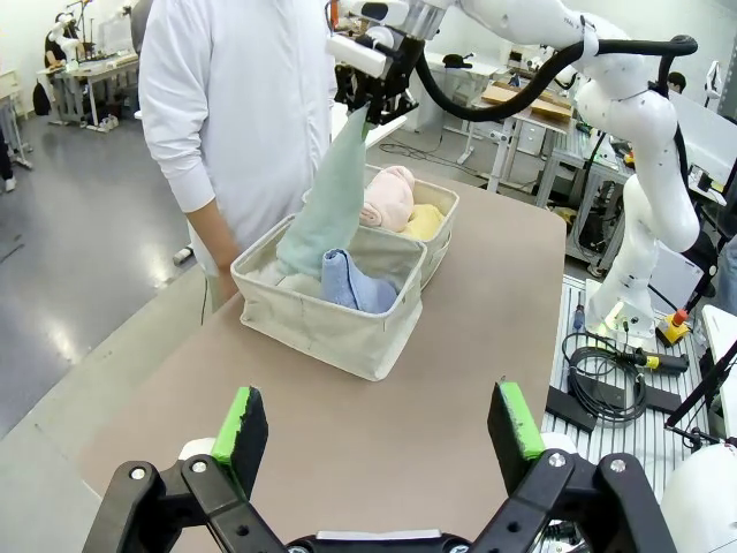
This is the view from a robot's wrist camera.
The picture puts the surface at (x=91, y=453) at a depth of 48.5 cm.
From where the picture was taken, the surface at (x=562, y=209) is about 278.6 cm away.
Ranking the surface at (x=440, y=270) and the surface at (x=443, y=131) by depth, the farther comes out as the surface at (x=443, y=131).
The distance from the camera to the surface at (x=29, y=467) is 113.9 cm.
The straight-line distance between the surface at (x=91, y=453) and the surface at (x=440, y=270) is 74.5 cm.
